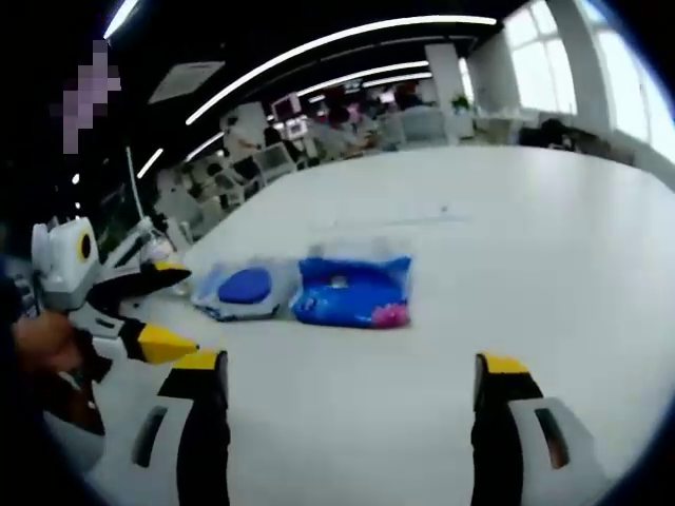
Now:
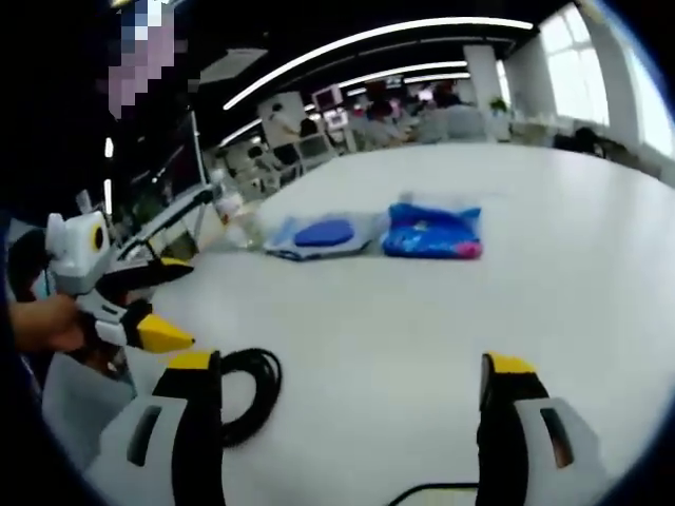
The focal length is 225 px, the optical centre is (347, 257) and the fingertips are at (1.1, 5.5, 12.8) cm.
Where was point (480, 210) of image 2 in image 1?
[410, 259]
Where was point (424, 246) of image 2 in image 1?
[339, 312]
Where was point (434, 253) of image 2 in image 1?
[350, 322]
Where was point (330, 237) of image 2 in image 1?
[247, 294]
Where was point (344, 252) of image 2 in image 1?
[256, 315]
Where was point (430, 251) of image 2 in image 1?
[346, 319]
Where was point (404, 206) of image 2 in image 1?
[314, 260]
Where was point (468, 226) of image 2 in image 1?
[396, 280]
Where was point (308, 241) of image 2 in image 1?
[227, 298]
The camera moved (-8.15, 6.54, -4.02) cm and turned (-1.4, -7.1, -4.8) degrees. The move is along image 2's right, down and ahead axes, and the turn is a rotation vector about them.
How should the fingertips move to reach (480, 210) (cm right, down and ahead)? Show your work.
Match in image 1: (410, 259)
Lens distortion: too large to triangulate
Depth ≈ 24.8 cm
Right of the camera ≈ 17.0 cm
Down from the camera ≈ -6.0 cm
Offset = (right, down, depth) - fingertips = (17.0, -6.0, 24.8) - (1.1, 5.5, 12.8) = (15.9, -11.5, 12.0) cm
Would the fingertips close on that exact spot? no
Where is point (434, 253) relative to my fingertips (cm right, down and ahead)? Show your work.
Match in image 1: (350, 322)
Lens distortion: small
With the camera's turn undone = (350, 322) rotated by (1.4, 7.1, 4.8) degrees = (373, 318)
Disparity in y = 318 - 253 = 65 px
Pixels from centre = 318 - 257 = 61 px
Depth = (focal length · move down - pixels from centre · move ahead) / disparity = (225 · 6.54 - 61 · (-4.02)) / 65 = (1471.5 - (-245.22)) / 65 = 1716.72 / 65 = 26.4 cm
Right of the camera ≈ 10.7 cm
Down from the camera ≈ -0.5 cm
Offset = (right, down, depth) - fingertips = (10.7, -0.5, 26.4) - (1.1, 5.5, 12.8) = (9.6, -6.0, 13.6) cm
Would the fingertips close on that exact spot? no
